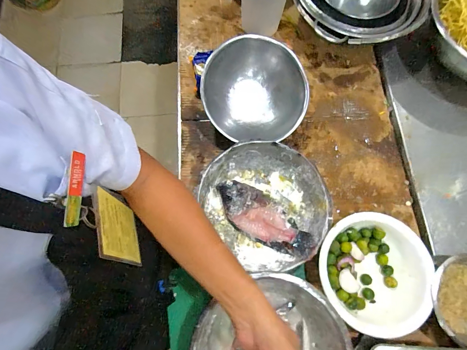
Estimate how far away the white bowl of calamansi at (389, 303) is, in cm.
56.9
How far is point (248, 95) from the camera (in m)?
0.584
